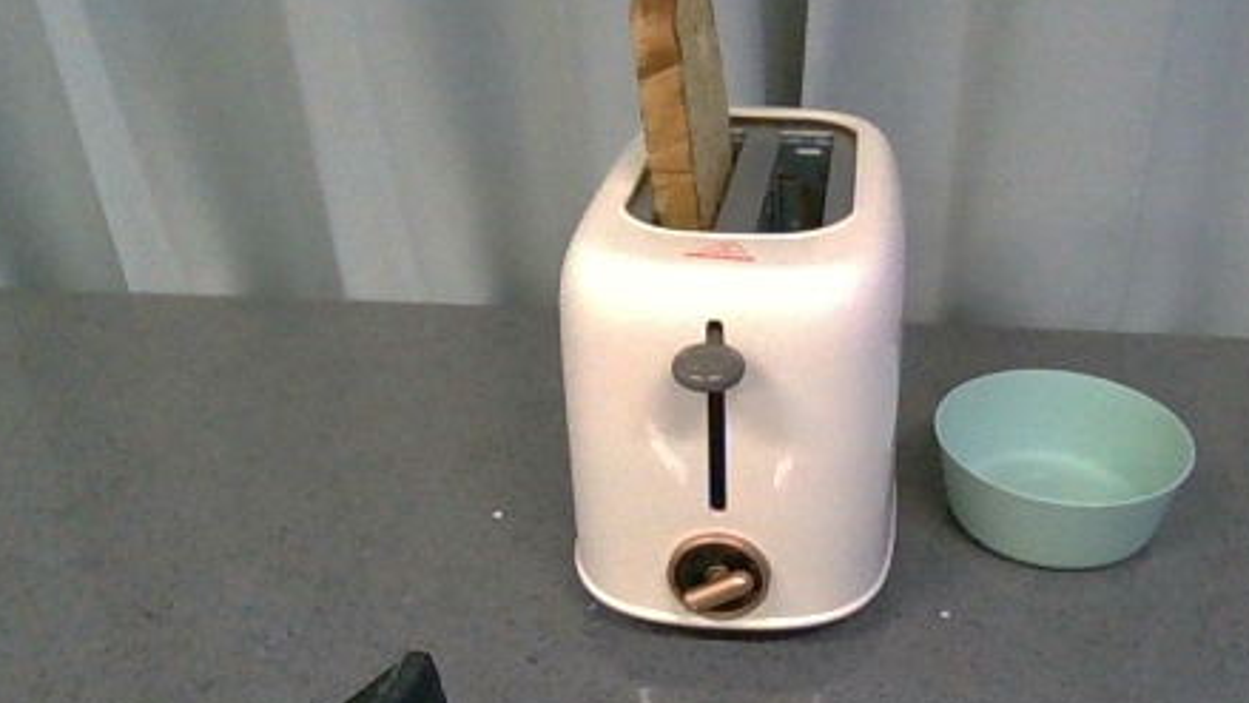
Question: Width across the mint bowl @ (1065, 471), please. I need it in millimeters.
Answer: The real width of the mint bowl @ (1065, 471) is roughly 113 millimeters.

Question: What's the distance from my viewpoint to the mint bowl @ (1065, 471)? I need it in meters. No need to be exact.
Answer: The camera sees the mint bowl @ (1065, 471) at a depth of 0.58 meters.

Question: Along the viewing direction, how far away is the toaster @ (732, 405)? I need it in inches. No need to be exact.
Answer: The toaster @ (732, 405) lies at roughly 16 inches from the camera.

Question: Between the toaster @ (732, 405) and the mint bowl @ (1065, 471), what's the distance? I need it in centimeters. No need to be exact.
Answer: The straight-line distance between the toaster @ (732, 405) and the mint bowl @ (1065, 471) is 24 centimeters.

